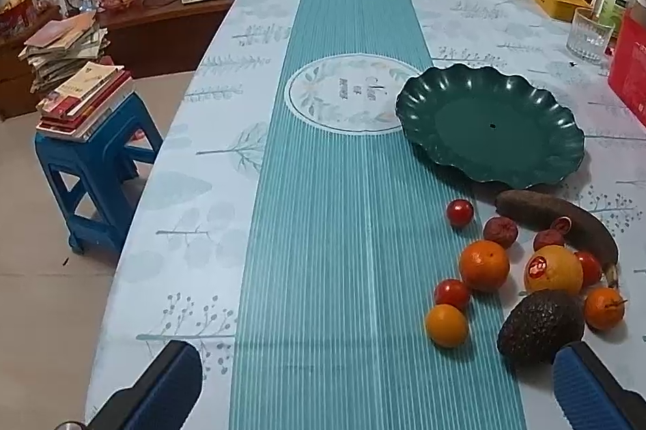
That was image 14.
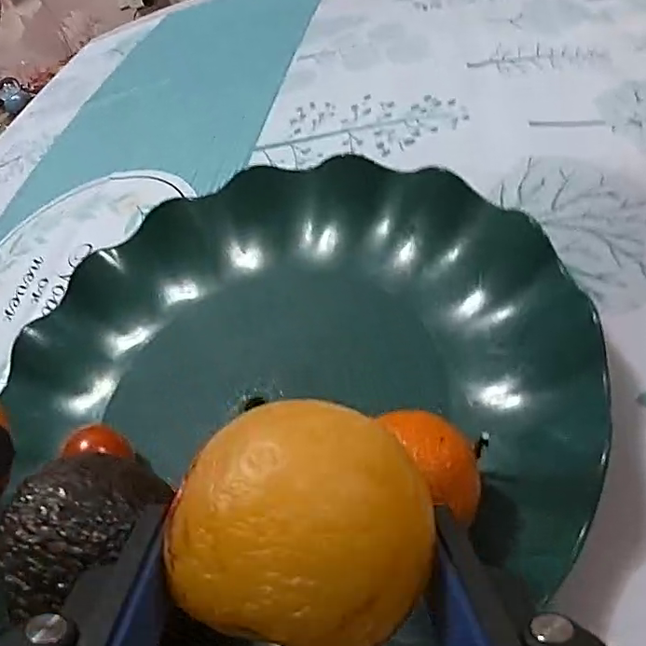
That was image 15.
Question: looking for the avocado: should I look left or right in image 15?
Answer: left

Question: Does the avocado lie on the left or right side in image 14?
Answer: right

